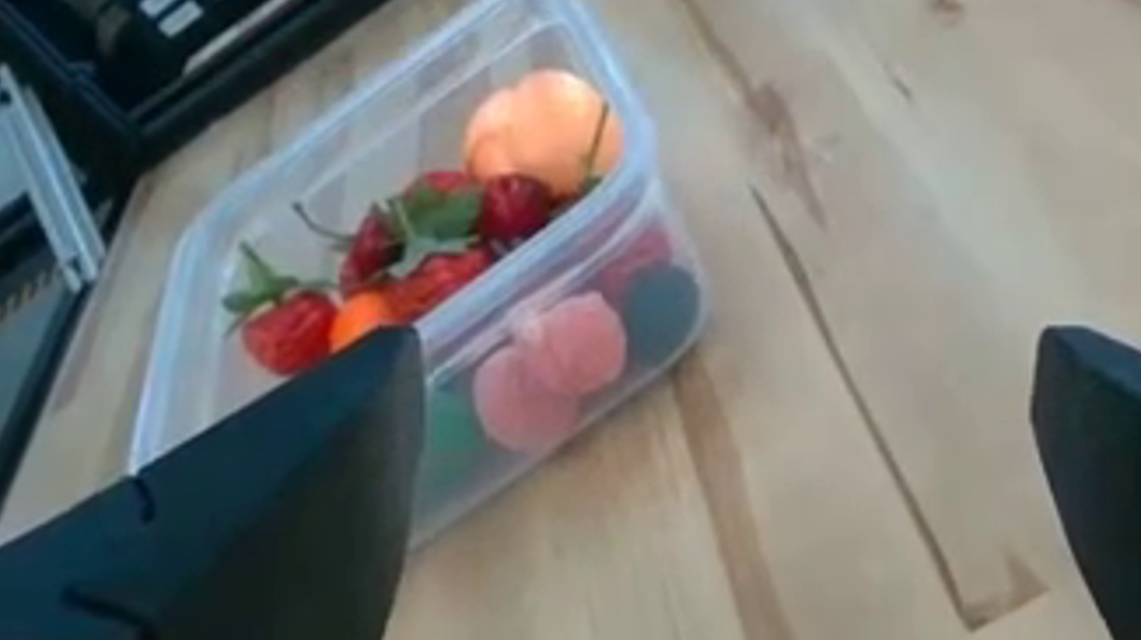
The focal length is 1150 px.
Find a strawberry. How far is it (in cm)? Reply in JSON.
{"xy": [281, 306], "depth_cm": 36.8}
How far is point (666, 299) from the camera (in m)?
0.306
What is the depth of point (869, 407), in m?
0.270
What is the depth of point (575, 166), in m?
0.366
